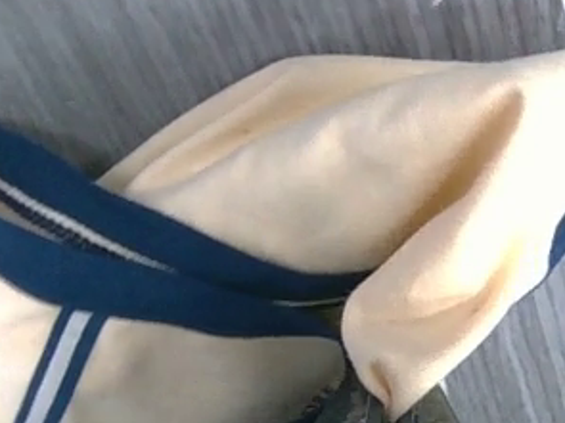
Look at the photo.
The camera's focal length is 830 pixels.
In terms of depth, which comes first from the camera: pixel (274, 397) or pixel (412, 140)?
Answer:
pixel (412, 140)
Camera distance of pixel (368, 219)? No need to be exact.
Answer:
approx. 15 cm
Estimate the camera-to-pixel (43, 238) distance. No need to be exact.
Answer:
approx. 16 cm
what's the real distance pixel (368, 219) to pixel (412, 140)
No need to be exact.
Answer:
approx. 2 cm
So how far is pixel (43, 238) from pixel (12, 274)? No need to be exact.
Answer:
approx. 1 cm
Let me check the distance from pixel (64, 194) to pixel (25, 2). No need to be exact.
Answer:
approx. 4 cm
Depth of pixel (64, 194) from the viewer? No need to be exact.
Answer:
approx. 16 cm
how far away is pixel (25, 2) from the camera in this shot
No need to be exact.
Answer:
approx. 17 cm
